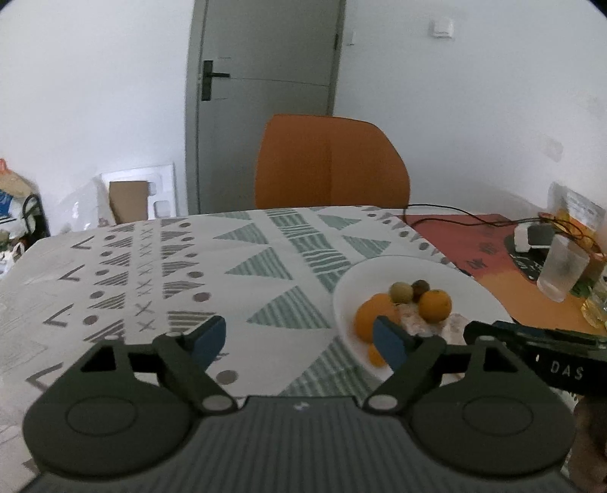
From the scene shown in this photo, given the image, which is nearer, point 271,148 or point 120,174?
point 271,148

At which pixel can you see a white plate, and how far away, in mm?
[467, 283], 300 mm

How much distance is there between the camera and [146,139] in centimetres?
129.9

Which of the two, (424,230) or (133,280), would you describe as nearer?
(133,280)

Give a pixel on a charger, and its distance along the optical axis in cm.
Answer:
(529, 235), 46.5 cm

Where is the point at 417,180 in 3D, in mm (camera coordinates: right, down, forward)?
(483, -305, 1081)

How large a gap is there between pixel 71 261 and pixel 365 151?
0.764 m

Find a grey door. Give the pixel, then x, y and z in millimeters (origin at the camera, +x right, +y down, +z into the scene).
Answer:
(262, 95), at (-219, -894, 1410)

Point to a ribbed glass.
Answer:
[562, 267]

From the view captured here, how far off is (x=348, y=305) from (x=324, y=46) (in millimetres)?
1698

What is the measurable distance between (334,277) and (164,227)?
27.2 cm

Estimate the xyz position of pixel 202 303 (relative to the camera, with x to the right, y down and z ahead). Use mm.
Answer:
(-99, 50, 271)

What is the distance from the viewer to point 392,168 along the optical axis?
2.551 ft

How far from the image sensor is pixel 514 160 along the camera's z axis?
0.642 meters

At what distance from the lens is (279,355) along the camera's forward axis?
0.771 feet

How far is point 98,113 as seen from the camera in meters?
1.099

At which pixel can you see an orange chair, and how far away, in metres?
(332,161), 0.773 metres

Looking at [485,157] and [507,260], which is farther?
[485,157]

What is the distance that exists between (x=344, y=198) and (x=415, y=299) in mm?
541

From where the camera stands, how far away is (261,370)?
220 millimetres

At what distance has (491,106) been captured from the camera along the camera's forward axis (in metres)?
0.668

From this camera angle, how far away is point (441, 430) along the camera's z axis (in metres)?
0.046
